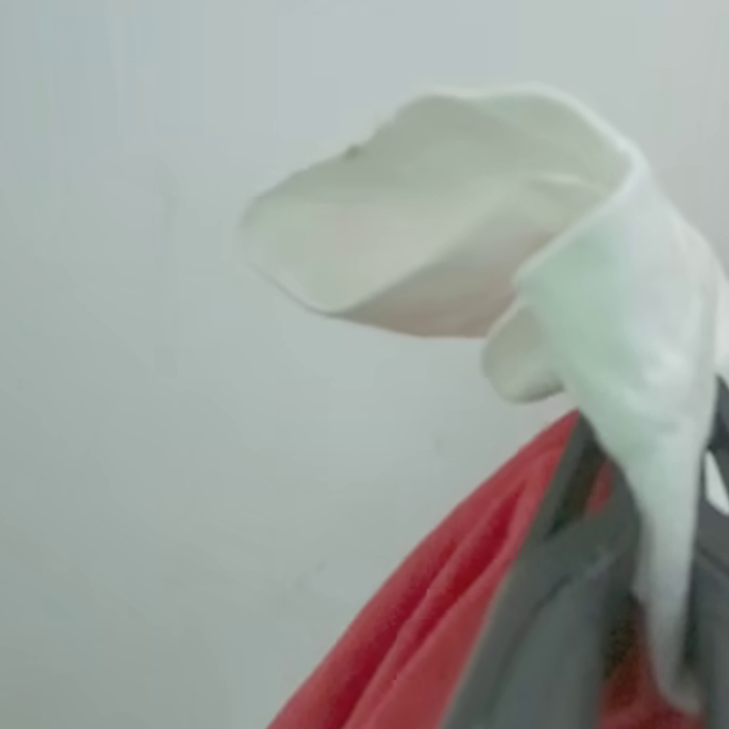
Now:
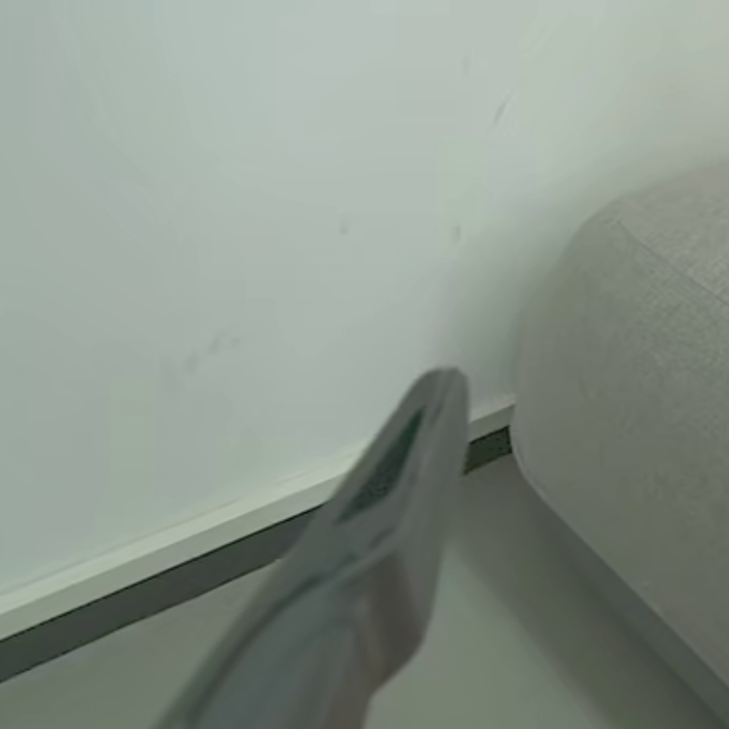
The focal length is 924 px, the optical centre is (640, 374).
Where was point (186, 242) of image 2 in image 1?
[281, 485]
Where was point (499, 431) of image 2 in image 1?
hidden
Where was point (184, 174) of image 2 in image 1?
[279, 425]
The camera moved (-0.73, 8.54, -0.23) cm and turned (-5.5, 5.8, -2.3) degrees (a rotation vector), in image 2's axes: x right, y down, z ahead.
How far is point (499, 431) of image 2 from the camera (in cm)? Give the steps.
Same point in image 1: hidden, so can't triangulate
Depth by eye ≈ 85.0 cm
